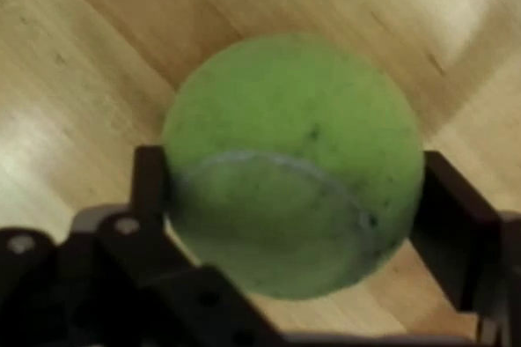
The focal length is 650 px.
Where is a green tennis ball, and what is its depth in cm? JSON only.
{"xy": [289, 129], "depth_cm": 13.1}
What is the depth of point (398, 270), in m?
0.207
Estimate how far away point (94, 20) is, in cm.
18.8
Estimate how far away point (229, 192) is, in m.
0.136
